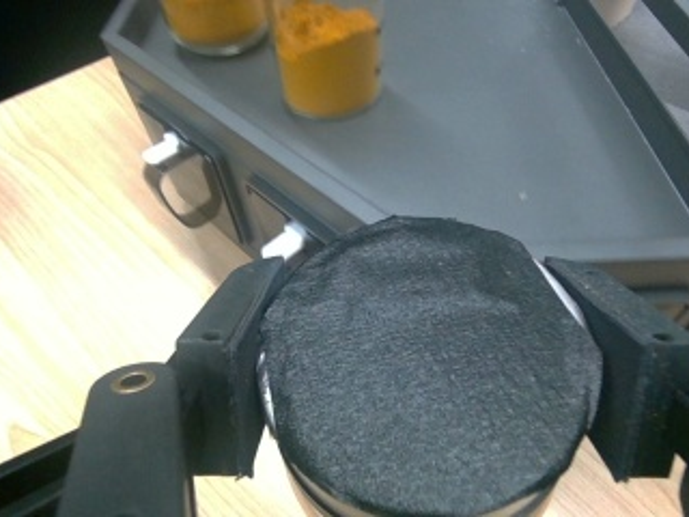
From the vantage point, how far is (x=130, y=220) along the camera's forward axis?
44.8 centimetres

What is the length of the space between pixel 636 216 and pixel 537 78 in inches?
4.76

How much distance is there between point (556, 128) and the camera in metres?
0.27

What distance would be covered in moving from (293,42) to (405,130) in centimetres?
8.1

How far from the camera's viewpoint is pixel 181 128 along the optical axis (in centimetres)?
27.6

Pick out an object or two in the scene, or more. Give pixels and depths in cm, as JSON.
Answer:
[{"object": "black-lidded jar", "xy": [431, 373], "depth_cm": 7.3}]

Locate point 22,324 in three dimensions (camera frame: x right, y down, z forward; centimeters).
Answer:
(-25.3, 5.2, 38.3)

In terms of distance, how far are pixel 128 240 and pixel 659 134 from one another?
417 millimetres

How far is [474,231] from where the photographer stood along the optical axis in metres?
0.09

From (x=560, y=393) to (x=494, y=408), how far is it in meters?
0.01

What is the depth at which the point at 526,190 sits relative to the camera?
0.24 m

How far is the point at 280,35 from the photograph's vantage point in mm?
225

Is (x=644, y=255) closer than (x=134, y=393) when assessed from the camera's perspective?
No

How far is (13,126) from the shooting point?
55.8cm

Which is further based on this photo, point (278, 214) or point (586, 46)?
point (586, 46)

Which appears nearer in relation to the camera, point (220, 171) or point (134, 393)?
point (134, 393)

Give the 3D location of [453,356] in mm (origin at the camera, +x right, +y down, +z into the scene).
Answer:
(18, 16, 74)

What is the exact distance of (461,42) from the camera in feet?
1.07
